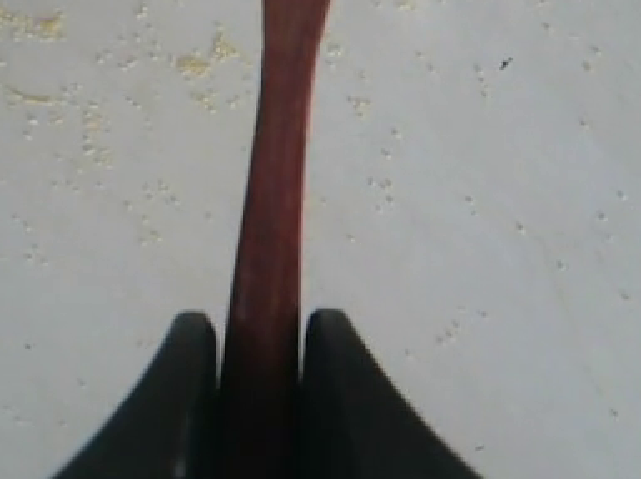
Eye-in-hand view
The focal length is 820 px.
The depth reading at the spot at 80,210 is 0.30m.
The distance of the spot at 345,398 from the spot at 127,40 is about 0.22m.
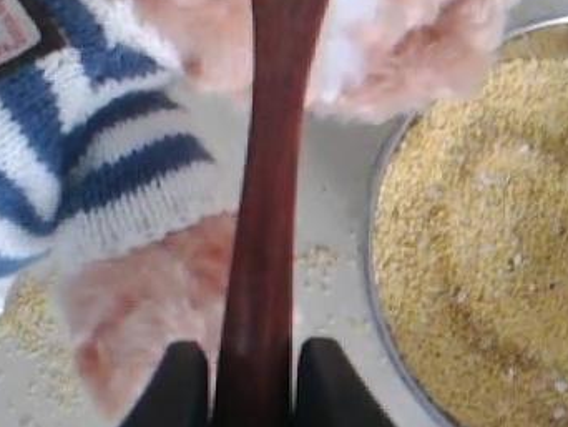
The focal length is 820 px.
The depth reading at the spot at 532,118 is 0.27m.
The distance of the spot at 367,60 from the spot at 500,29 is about 0.04m.
